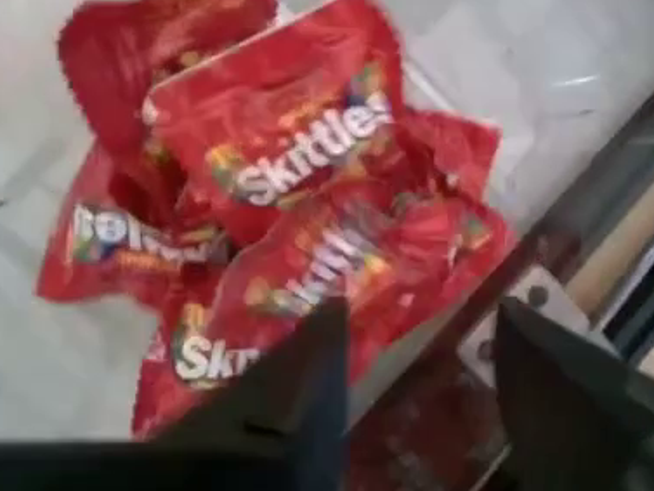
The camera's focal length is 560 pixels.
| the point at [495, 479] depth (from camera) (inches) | 6.7 |
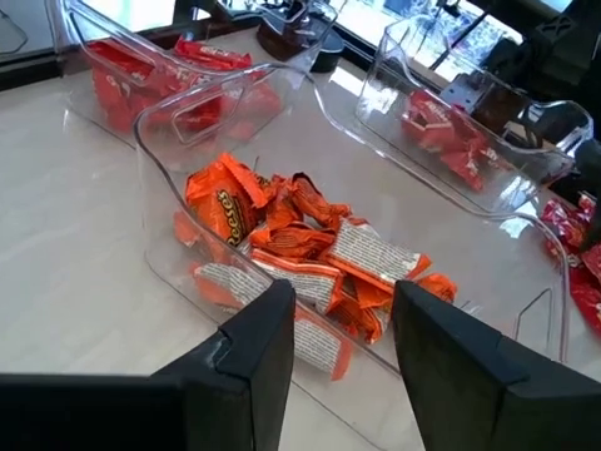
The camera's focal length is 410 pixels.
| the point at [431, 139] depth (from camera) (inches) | 18.7 |
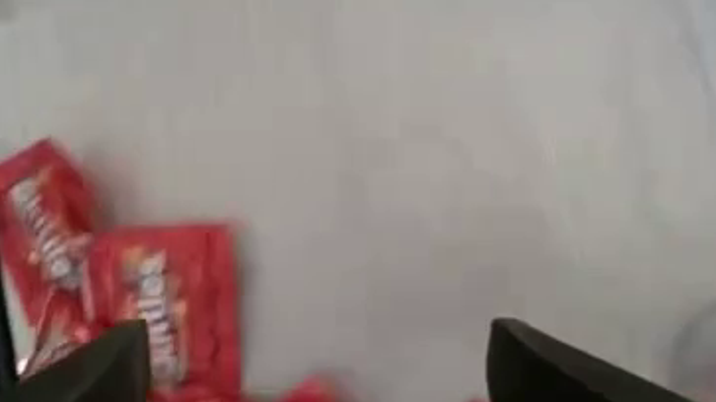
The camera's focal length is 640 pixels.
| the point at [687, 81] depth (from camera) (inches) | 9.6 |
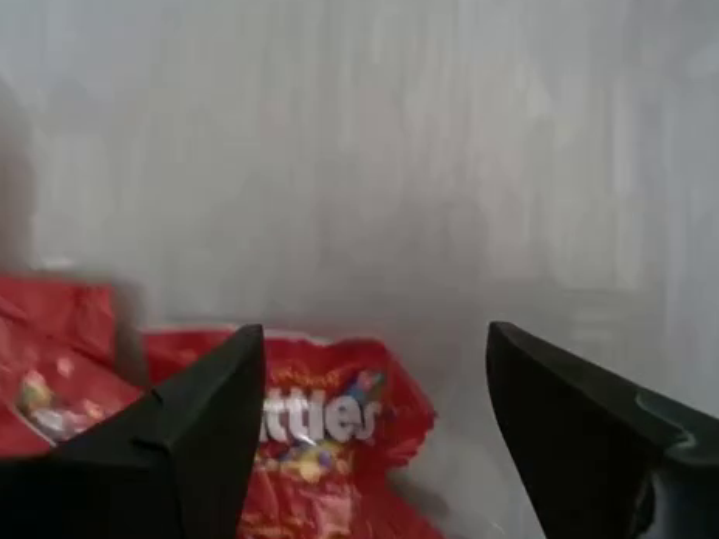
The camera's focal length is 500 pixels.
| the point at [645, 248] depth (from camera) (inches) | 5.1 |
